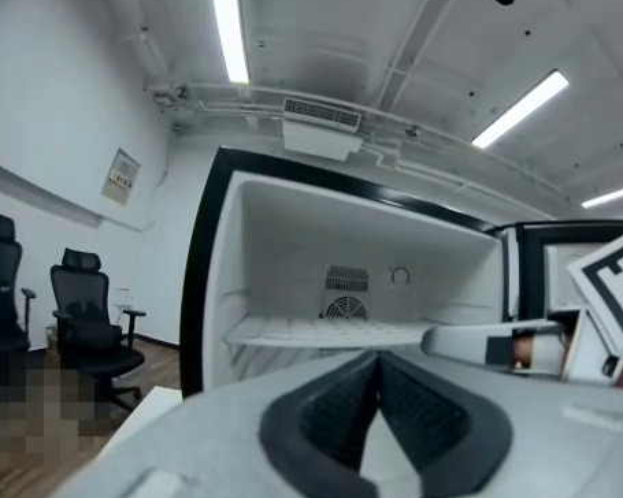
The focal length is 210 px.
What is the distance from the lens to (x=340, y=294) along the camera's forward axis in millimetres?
391

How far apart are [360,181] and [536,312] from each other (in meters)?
0.30

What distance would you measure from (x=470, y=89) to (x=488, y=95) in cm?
24.9

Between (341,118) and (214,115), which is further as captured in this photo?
(214,115)

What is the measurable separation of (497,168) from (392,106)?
7.164ft

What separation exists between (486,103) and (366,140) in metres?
1.65

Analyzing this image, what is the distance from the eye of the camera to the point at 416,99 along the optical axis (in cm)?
203.0

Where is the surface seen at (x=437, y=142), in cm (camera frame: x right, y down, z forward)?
(172.8, -157.1, 240.3)

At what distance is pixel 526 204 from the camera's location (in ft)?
8.13

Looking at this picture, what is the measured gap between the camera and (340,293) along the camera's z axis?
0.39 meters

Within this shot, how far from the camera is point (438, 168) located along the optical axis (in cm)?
251.4

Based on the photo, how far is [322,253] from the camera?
394mm

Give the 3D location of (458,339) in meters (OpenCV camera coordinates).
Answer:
(0.098, 0.065, 0.111)

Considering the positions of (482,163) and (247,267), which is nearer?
(247,267)

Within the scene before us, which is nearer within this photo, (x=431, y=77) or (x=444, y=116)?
(x=431, y=77)

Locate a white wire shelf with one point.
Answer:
[321, 333]

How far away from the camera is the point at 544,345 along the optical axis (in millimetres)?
62

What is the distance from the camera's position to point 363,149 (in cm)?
249.5
